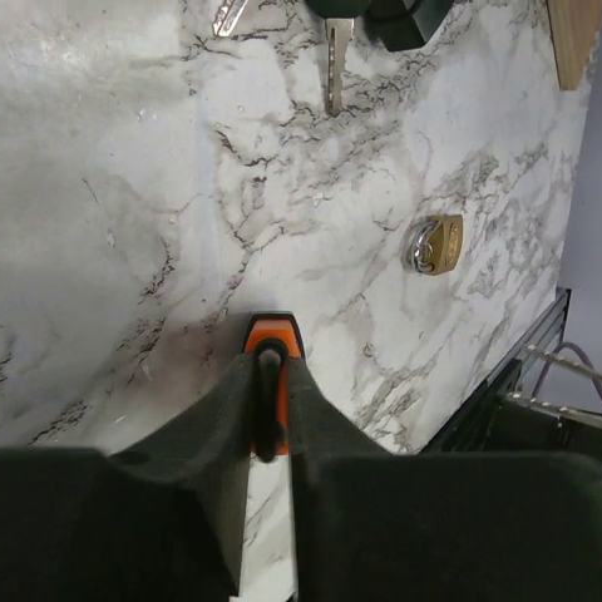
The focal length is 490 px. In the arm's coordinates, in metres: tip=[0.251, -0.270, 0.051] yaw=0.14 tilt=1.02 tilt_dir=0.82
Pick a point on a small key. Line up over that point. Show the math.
Small key: at (226, 19)
Going straight down, the gripper lands at: (188, 340)
Gap right in the picture ≈ 0.022 m
Gap up in the picture ≈ 0.103 m
Picture right, in the arm's axes = (cos(yaw), sin(yaw)) = (cos(0.14), sin(0.14)) = (0.990, 0.140)
Picture up, in the arm's axes = (-sin(yaw), cos(yaw)) = (-0.140, 0.990)
Move = gap right * picture right + gap up * picture up = 0.022 * (0.990, 0.140) + 0.103 * (-0.140, 0.990) = (0.007, 0.105) m
Target = tip + move = (0.251, -0.270) + (0.007, 0.105) = (0.258, -0.165) m
Length of the move = sqrt(0.007^2 + 0.105^2) = 0.105 m
Lined up already (within 0.02 m)? 0.105 >= 0.02, so no
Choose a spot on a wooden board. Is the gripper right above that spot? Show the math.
Wooden board: at (577, 31)
Going straight down, the gripper lands at: (188, 340)
Gap right in the picture ≈ 0.416 m
Gap up in the picture ≈ 0.159 m
Picture right, in the arm's axes = (cos(yaw), sin(yaw)) = (cos(0.14), sin(0.14)) = (0.990, 0.140)
Picture up, in the arm's axes = (-sin(yaw), cos(yaw)) = (-0.140, 0.990)
Move = gap right * picture right + gap up * picture up = 0.416 * (0.990, 0.140) + 0.159 * (-0.140, 0.990) = (0.390, 0.216) m
Target = tip + move = (0.251, -0.270) + (0.390, 0.216) = (0.641, -0.054) m
Length of the move = sqrt(0.390^2 + 0.216^2) = 0.446 m
Lined up (within 0.02 m)? 0.446 >= 0.02, so no
